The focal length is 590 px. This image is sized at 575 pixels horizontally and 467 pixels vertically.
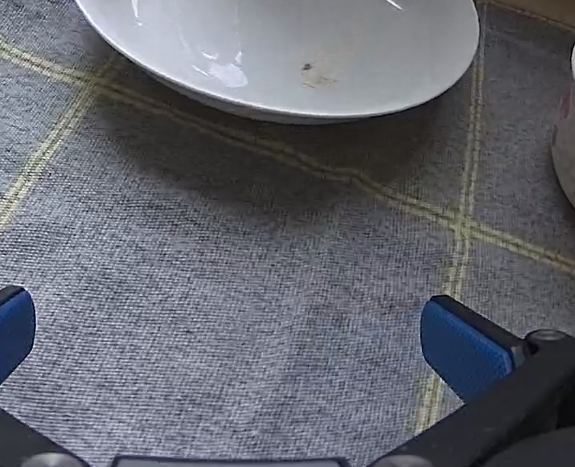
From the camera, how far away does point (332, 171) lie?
227 millimetres

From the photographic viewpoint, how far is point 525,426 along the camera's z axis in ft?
0.24

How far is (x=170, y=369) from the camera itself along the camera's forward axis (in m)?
0.17

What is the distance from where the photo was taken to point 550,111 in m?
0.28

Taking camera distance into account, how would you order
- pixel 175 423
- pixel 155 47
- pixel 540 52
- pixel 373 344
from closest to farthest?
1. pixel 175 423
2. pixel 373 344
3. pixel 155 47
4. pixel 540 52

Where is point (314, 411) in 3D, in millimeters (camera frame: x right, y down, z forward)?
(9, 54, 177)

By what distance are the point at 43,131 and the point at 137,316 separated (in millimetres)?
82

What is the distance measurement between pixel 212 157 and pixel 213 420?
9.8cm

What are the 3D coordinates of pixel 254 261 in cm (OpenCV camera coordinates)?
(-1.1, 0.9, 20.1)

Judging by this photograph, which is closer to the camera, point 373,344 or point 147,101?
point 373,344

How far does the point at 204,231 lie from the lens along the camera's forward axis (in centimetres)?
20.2

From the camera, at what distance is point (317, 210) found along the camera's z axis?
0.711 feet

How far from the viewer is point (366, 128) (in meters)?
0.24

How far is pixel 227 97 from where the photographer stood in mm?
189

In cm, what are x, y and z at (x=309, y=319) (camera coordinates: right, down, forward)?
(0.7, 2.8, 19.3)

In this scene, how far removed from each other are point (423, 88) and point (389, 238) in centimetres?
5.9

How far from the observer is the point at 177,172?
0.696 feet

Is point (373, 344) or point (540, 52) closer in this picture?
point (373, 344)

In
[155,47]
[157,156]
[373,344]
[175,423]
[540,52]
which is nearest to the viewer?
[175,423]

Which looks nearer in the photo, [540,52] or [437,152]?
[437,152]

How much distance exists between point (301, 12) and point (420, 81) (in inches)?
2.93

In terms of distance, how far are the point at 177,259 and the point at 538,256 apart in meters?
0.14

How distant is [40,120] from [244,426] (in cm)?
13.5
